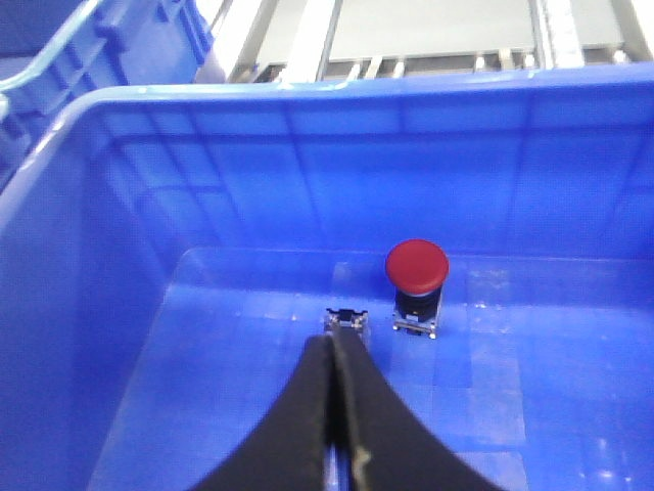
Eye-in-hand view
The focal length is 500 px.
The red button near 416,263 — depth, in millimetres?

309 millimetres

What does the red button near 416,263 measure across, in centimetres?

3.7 centimetres

